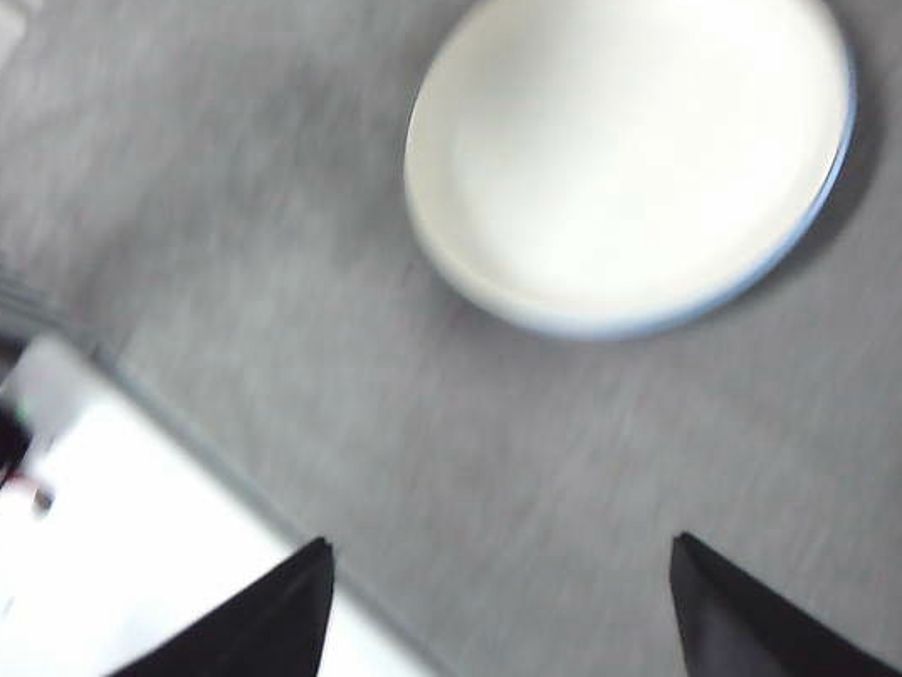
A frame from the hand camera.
how much do we shift the wrist sideways to center the fingers on the white plate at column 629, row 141
Answer in cm. Format: JSON Use signs: + is right. -> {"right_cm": 6}
Point the gripper at the white plate: going by the camera picture, up or down? Format: JSON -> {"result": "up"}
How far back from the lens is the white plate in cm? Format: JSON -> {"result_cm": 37}
